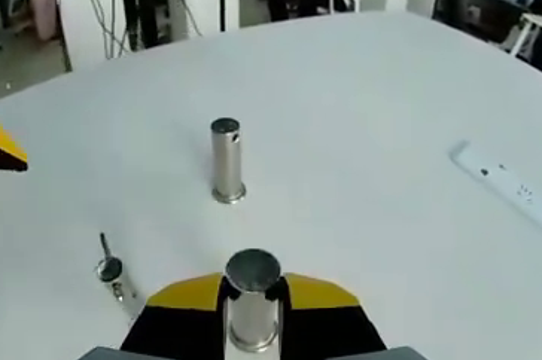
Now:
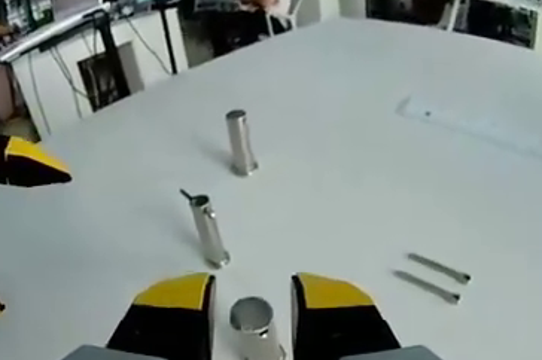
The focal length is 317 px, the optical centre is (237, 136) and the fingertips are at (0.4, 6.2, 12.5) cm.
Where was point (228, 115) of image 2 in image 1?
[216, 124]
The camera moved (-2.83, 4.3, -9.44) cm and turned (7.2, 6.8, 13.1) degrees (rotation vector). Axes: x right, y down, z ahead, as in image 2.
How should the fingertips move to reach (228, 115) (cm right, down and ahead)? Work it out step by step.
Same point in image 1: (216, 124)
Lens distortion: small
With the camera's turn undone = (216, 124) rotated by (-7.2, -6.8, -13.1) degrees = (180, 173)
Parallax in y = 173 - 115 = 58 px
Pixels from centre = 173 - 136 = 37 px
Depth = (focal length * move down - pixels from centre * move ahead) / parallax = (317 * 4.3 - 37 * (-9.44)) / 58 = (1363.1 - (-349.28)) / 58 = 1712.38 / 58 = 29.5 cm
Right of the camera = (x - centre x) * depth / focal length = (228 - 237) * 29.5 / 317 = -0.8 cm
Down from the camera = (y - centre y) * depth / focal length = (115 - 136) * 29.5 / 317 = -2.0 cm
Offset = (right, down, depth) - fingertips = (-0.8, -2.0, 29.5) - (0.4, 6.2, 12.5) = (-1.2, -8.2, 17.0) cm
Is that point where the fingertips would close? no
